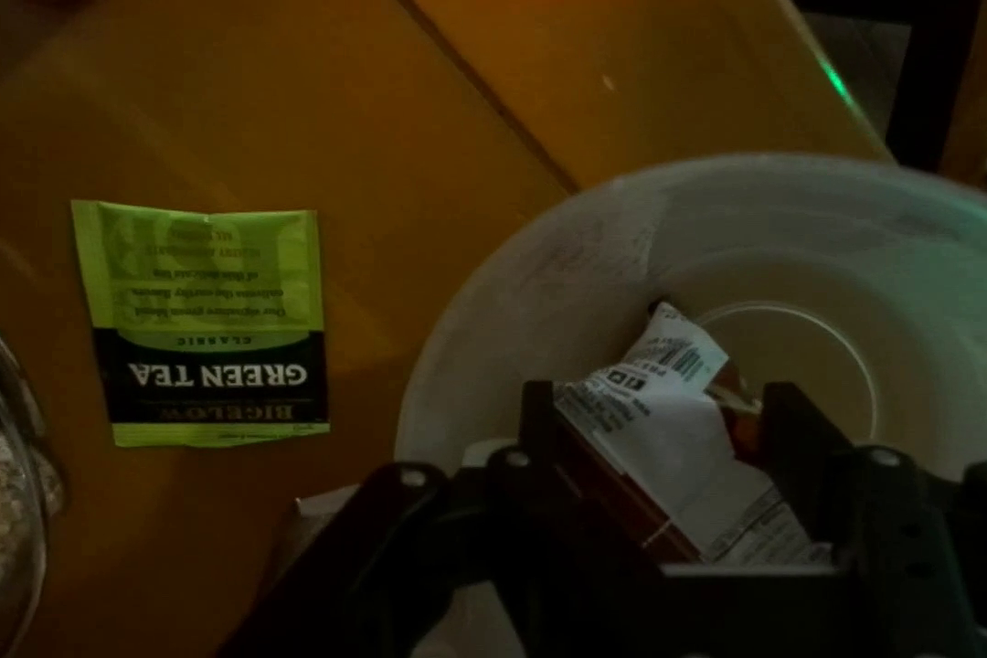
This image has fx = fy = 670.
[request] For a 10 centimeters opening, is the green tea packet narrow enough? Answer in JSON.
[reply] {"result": true}
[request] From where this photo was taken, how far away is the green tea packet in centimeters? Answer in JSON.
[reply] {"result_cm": 20.3}
